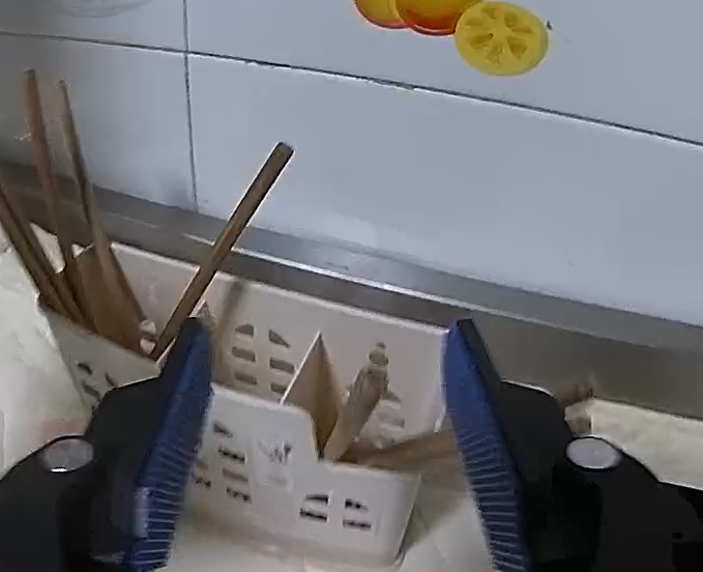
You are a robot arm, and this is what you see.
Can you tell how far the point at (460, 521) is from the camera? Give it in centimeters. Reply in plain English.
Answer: Estimated at 36.3 cm.
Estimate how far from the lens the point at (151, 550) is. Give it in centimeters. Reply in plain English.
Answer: About 7.8 cm.
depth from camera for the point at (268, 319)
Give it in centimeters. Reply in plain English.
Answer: Roughly 31.5 cm from the viewpoint.
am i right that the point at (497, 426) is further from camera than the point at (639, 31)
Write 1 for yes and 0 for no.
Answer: 0
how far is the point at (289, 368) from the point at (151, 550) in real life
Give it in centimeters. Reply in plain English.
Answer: approx 25.2 cm
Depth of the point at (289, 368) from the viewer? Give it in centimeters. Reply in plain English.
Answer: It's 33.0 cm away.
